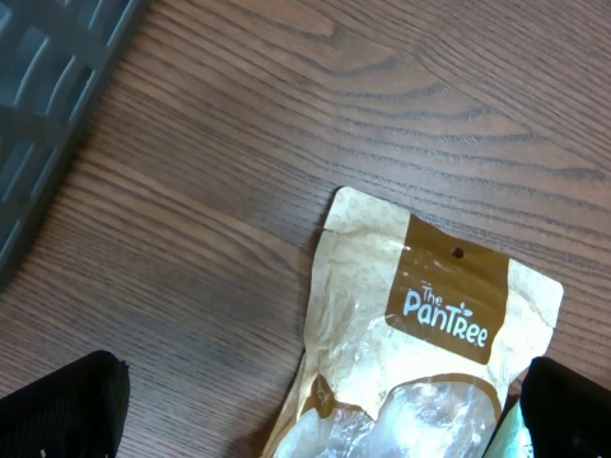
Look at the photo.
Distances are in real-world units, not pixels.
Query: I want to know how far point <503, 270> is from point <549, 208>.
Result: ~4.9 centimeters
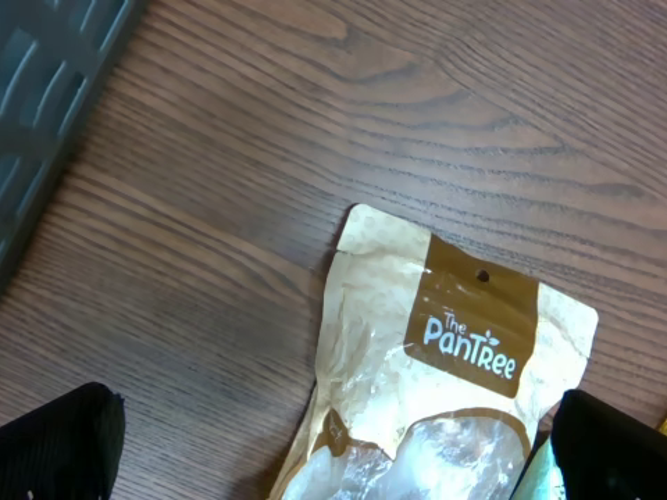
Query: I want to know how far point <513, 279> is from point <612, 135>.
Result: ~9.7 centimeters
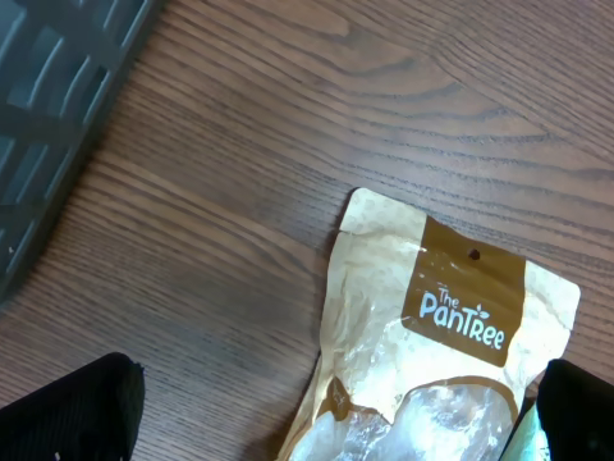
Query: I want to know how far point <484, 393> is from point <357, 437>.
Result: ~7.2 centimeters
